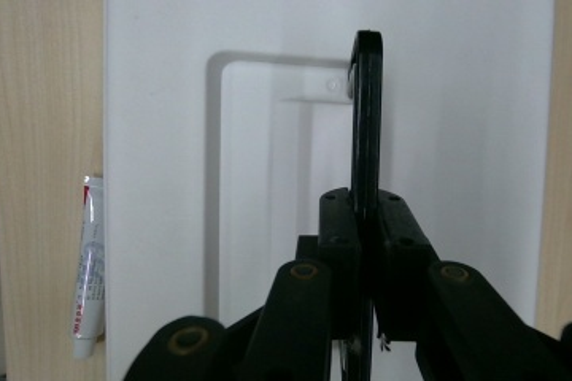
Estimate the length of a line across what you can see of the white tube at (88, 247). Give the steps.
Real span ≈ 13.5 cm
Edge pixels: (88, 177), (88, 356)
Apparent span = 356 - 177 = 179 px
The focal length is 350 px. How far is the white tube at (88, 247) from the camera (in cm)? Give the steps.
Distance from the camera = focal length · real span / apparent span = 350 · 13.5 / 179 = 26.4 cm
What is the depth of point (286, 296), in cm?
6.4
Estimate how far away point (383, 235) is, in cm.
8.2
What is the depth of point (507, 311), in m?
0.06
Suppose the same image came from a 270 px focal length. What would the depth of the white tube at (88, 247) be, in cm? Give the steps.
Distance from the camera = focal length · real span / apparent span = 270 · 13.5 / 179 = 20.4 cm
